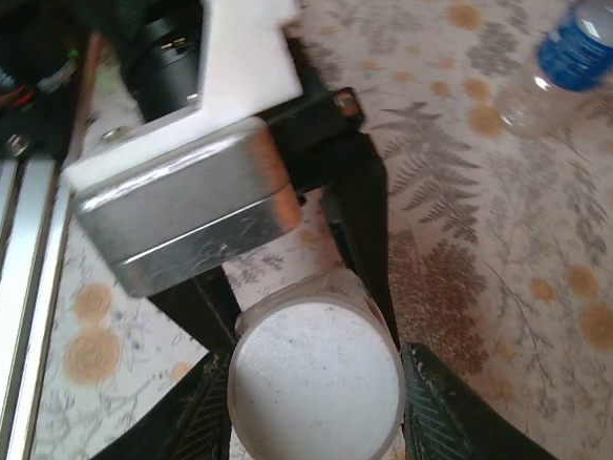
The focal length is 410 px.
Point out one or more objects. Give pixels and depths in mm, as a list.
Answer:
- white cap (315, 387): 89 mm
- blue-label bottle (577, 54): 315 mm

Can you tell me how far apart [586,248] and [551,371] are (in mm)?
121

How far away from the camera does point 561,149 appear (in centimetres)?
40.7

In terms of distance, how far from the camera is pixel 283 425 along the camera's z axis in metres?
0.089

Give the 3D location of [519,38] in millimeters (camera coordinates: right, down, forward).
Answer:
(243, -219, 463)

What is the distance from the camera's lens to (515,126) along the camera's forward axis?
0.401 m

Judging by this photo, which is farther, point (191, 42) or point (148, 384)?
point (148, 384)

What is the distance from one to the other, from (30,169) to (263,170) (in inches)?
13.89

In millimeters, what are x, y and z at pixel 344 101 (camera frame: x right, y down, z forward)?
(8, -28, 90)

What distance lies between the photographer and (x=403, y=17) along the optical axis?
18.11 inches

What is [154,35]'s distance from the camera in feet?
0.470

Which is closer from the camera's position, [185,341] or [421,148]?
[185,341]

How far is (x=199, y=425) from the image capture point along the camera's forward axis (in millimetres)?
75

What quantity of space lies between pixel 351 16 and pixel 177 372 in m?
0.403

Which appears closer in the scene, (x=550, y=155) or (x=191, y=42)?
(x=191, y=42)

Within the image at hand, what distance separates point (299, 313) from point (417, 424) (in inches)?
1.32

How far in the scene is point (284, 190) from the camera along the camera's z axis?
0.268 ft

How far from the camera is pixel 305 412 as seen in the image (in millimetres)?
88
